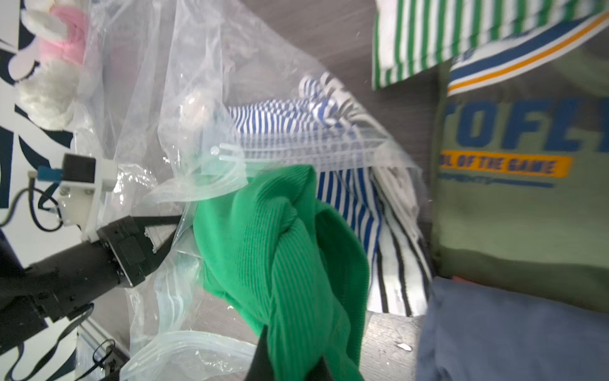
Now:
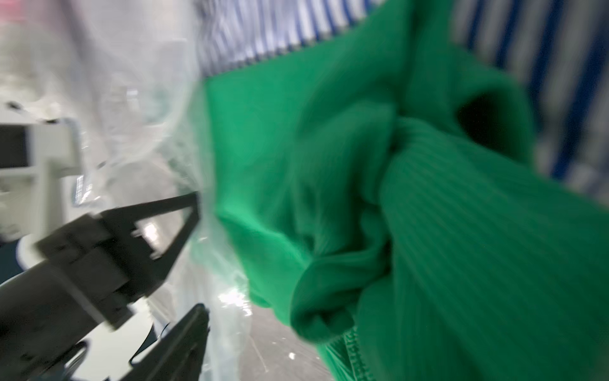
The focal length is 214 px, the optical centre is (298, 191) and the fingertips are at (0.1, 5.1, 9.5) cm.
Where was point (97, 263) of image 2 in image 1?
[132, 244]
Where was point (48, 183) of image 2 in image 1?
[100, 194]
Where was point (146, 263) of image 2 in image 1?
[151, 253]
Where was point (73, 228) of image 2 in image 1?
[123, 225]
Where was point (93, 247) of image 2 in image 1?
[130, 235]
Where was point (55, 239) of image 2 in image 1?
[113, 226]
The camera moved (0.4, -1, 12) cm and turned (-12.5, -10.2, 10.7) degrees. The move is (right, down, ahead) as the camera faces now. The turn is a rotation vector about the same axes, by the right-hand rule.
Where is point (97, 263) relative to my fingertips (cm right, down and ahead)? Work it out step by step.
In image 1: (132, 244)
Lens distortion: small
With the camera's turn undone = (132, 244) rotated by (12.5, 10.2, -10.7) degrees = (197, 216)
Shift in x = 197 - 97 = 100 px
Pixels from centre = 197 - 298 = -101 px
Depth = (focal length × move right - pixels from centre × move ahead) / shift = (214 × 0.4 - (-101) × 12) / 100 = (85.6 - (-1212)) / 100 = 1297.6 / 100 = 13.0 cm
Right of the camera ≈ -12.2 cm
Down from the camera ≈ 4.1 cm
Offset = (right, down, depth) - fingertips = (-12.2, 4.1, 13.0) - (0.1, 5.1, 9.5) = (-12.3, -1.0, 3.5) cm
Is that point where the fingertips would close? no
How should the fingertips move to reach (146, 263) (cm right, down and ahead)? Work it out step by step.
In image 1: (151, 253)
Lens distortion: small
With the camera's turn undone = (151, 253) rotated by (12.5, 10.2, -10.7) degrees = (214, 221)
Shift in x = 214 - 146 = 68 px
Pixels from centre = 214 - 298 = -84 px
Depth = (focal length × move right - pixels from centre × move ahead) / shift = (214 × 0.4 - (-84) × 12) / 68 = (85.6 - (-1008)) / 68 = 1093.6 / 68 = 16.1 cm
Right of the camera ≈ -11.5 cm
Down from the camera ≈ 5.1 cm
Offset = (right, down, depth) - fingertips = (-11.5, 5.1, 16.1) - (0.1, 5.1, 9.5) = (-11.6, 0.0, 6.6) cm
Is that point where the fingertips would close? no
